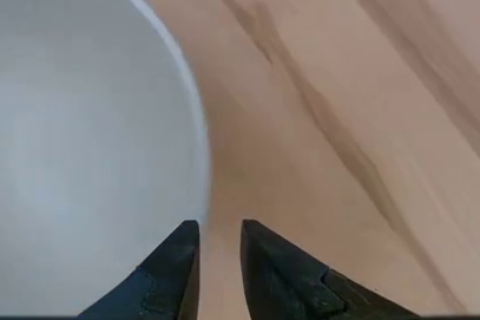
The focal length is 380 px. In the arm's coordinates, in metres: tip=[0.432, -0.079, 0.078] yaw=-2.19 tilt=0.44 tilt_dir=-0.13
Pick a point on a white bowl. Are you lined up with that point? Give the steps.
White bowl: pixel (19, 174)
Going straight down, the gripper lands at: (246, 221)
Offset right in the image ≈ -0.109 m
Offset up in the image ≈ 0.023 m
Image right, in the arm's axes = (cos(yaw), sin(yaw)) = (cos(-2.19), sin(-2.19)) = (-0.580, -0.814)
Image up, in the arm's axes = (-sin(yaw), cos(yaw)) = (0.814, -0.580)
Move = offset right * image right + offset up * image up = -0.109 * (-0.580, -0.814) + 0.023 * (0.814, -0.580) = (0.082, 0.075) m
Goal = tip + move = (0.432, -0.079) + (0.082, 0.075) = (0.514, -0.004) m
Distance to move = sqrt(0.082^2 + 0.075^2) = 0.111 m
Lined up (within 0.02 m)? 0.111 >= 0.02, so no
